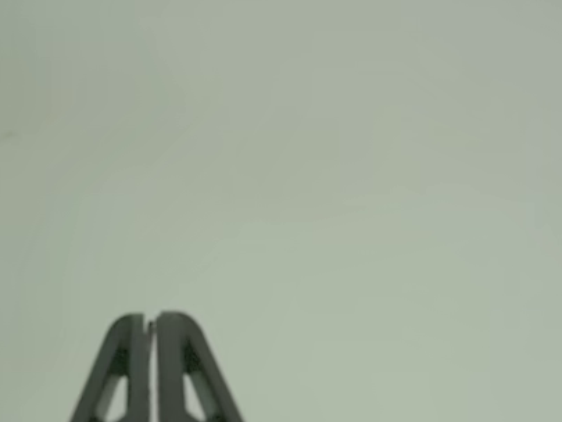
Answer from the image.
d_depth(the spot at (x=541, y=217), the spot at (x=240, y=35)):
11.4 cm
proximity winner the spot at (x=480, y=225) vs the spot at (x=27, y=18):
The spot at (x=27, y=18)
the spot at (x=57, y=271) depth from viewpoint:
62.1 cm
the spot at (x=240, y=308) camera range:
67.2 cm
depth at the spot at (x=254, y=142):
60.6 cm
